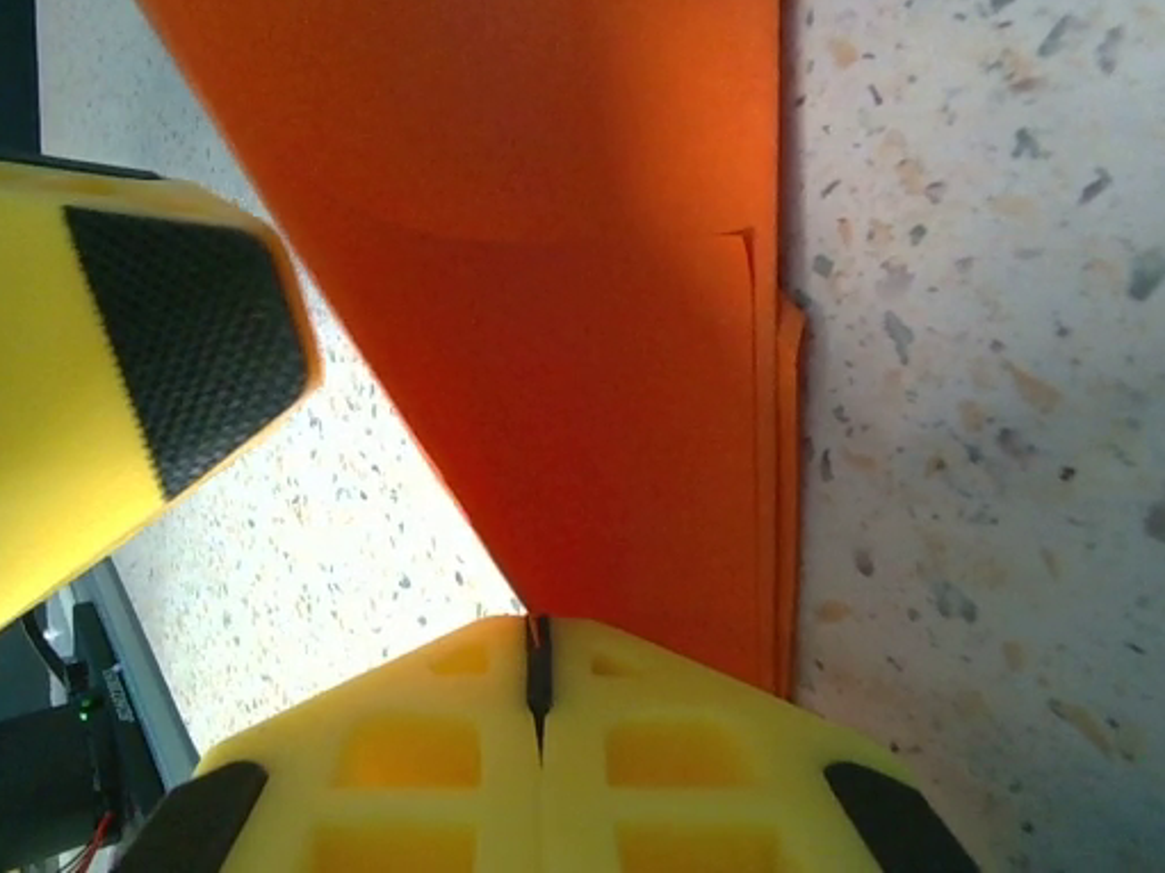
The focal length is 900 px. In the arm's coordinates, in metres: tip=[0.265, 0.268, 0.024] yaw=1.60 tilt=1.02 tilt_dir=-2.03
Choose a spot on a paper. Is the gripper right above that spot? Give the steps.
Paper: at (484, 121)
Spot straight below the gripper: (668, 628)
Error right in the picture ≈ -0.008 m
Error up in the picture ≈ 0.057 m
Picture right, in the arm's axes = (cos(yaw), sin(yaw)) = (cos(1.60), sin(1.60)) = (-0.029, 1.000)
Picture up, in the arm's axes = (-sin(yaw), cos(yaw)) = (-1.000, -0.029)
Move = error right * picture right + error up * picture up = -0.008 * (-0.029, 1.000) + 0.057 * (-1.000, -0.029) = (-0.057, -0.010) m
New position = tip + move = (0.265, 0.268) + (-0.057, -0.010) = (0.208, 0.258) m
Length of the move = sqrt((-0.057)^2 + (-0.010)^2) = 0.058 m
Lined up (within 0.02 m)? 0.058 >= 0.02, so no
